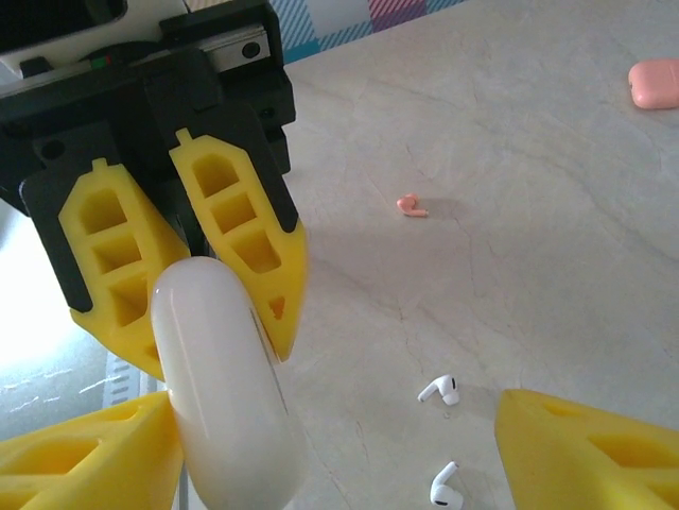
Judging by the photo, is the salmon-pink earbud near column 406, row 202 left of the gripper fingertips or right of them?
right
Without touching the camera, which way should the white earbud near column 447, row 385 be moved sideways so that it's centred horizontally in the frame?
left
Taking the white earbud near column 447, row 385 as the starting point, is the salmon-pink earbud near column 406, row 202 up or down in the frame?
up
